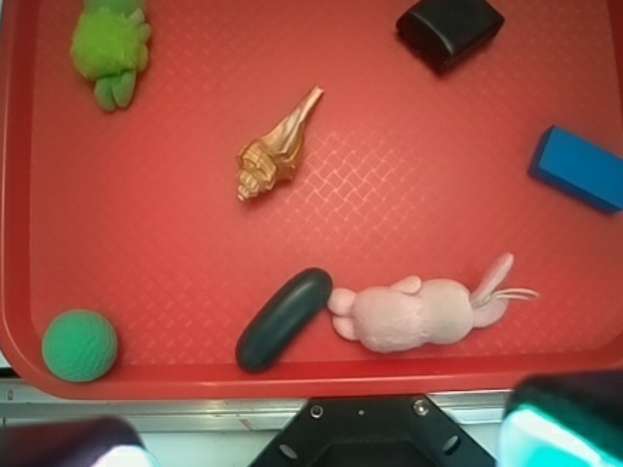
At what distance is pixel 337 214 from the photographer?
11.18 inches

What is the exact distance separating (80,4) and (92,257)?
6.42 inches

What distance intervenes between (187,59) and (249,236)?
117 mm

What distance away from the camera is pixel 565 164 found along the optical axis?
0.270 m

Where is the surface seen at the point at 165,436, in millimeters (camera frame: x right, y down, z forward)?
(-88, 120, 272)

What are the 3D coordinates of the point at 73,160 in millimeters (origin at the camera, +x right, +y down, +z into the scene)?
(-146, -45, 295)

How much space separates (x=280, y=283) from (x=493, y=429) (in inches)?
5.98

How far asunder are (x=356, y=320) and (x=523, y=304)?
10.2 centimetres

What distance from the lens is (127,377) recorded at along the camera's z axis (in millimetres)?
265

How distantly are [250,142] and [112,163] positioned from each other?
3.58 inches

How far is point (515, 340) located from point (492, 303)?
0.095 ft

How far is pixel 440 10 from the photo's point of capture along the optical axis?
279mm

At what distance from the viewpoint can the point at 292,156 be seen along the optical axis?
275mm

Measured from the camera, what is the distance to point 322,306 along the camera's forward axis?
10.39 inches

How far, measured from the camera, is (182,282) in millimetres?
282

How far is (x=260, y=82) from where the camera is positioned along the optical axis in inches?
11.72

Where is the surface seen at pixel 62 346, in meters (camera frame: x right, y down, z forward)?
(-0.134, 0.060, 0.250)

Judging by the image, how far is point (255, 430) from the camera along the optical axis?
270mm
